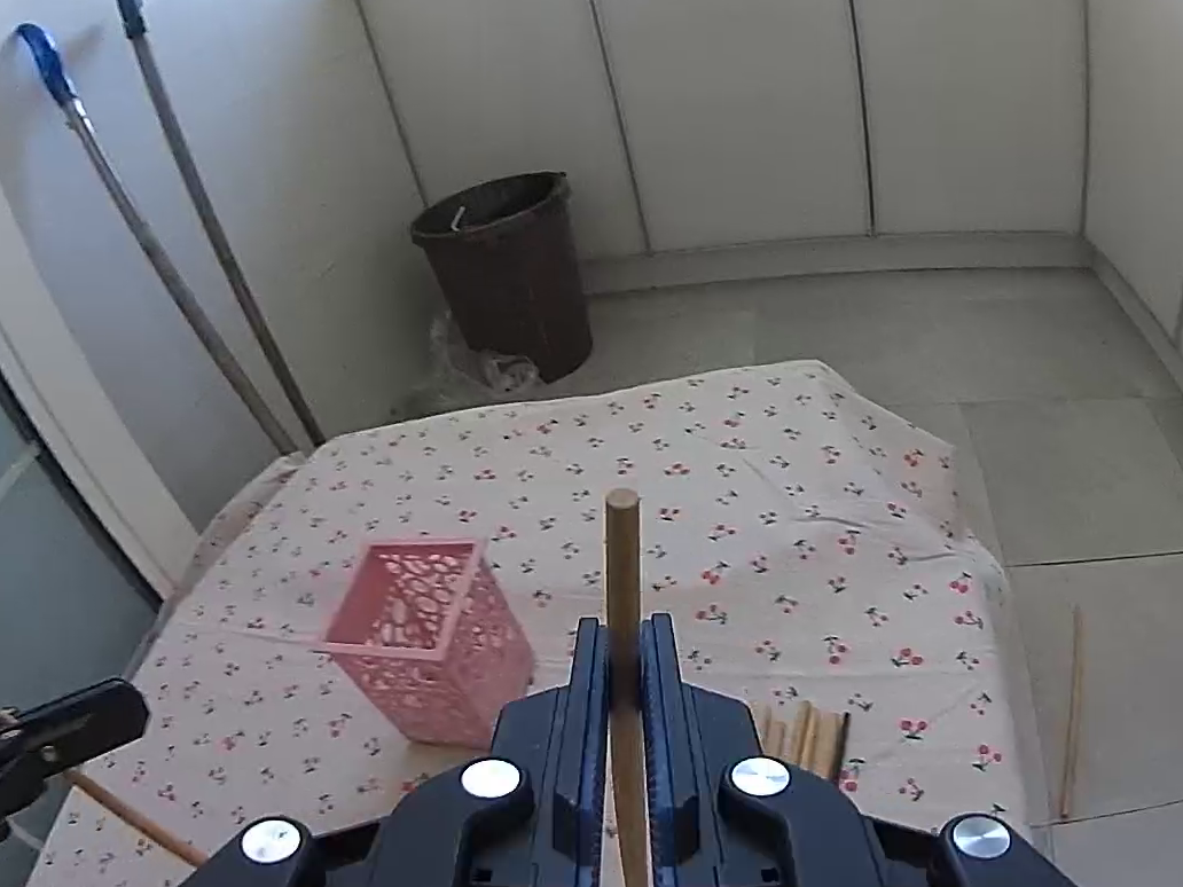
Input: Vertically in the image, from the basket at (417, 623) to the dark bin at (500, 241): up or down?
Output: up
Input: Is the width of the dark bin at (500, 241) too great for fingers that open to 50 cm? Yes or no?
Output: no
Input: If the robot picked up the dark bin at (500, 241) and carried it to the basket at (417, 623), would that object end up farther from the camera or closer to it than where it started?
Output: closer
